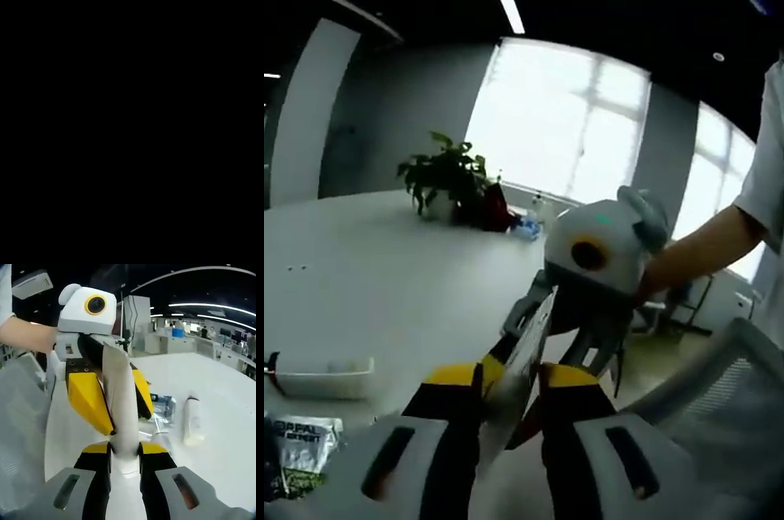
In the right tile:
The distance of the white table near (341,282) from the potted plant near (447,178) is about 58.3 centimetres.
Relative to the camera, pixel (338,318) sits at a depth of 24.5 centimetres.
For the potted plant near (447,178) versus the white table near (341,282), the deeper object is the potted plant.
